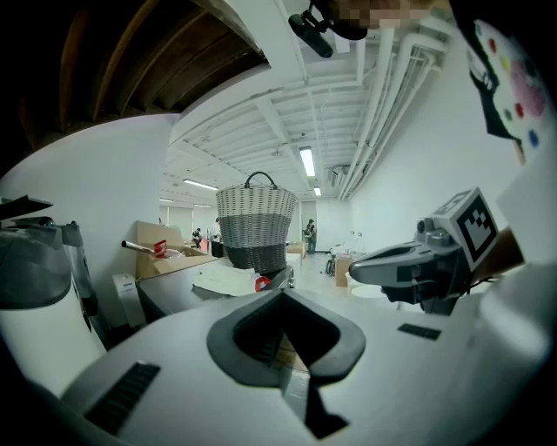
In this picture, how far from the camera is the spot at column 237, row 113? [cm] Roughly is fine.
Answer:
147 centimetres
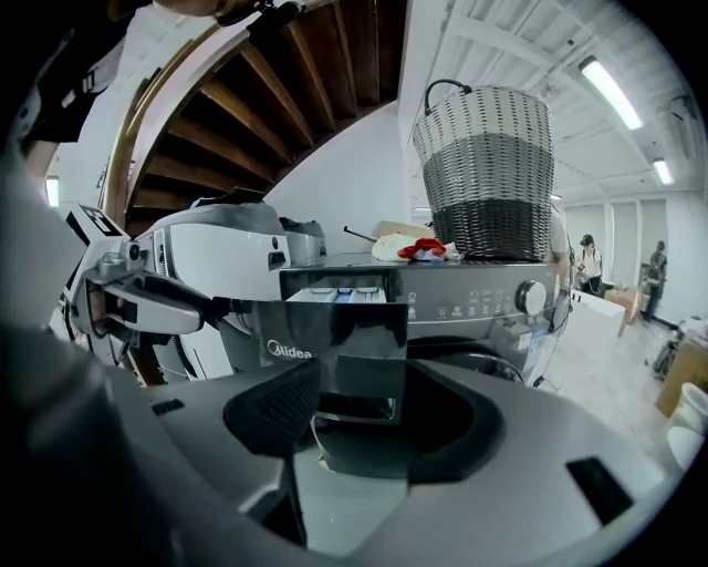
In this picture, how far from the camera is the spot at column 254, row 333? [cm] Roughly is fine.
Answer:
12 centimetres
